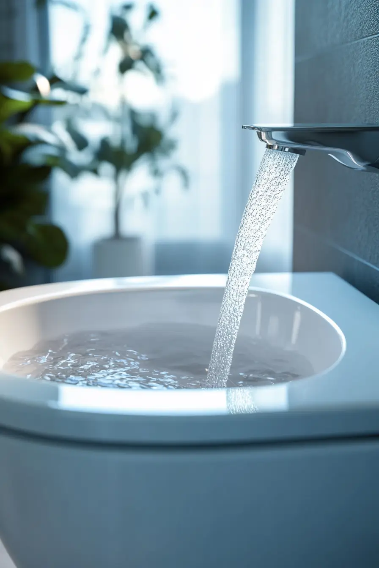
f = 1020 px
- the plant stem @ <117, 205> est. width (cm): 1.8
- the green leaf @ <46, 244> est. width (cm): 12.2
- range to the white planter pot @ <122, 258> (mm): 3198
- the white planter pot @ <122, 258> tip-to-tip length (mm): 185
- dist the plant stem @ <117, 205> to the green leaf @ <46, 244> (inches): 11.9
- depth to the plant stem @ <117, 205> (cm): 321.7
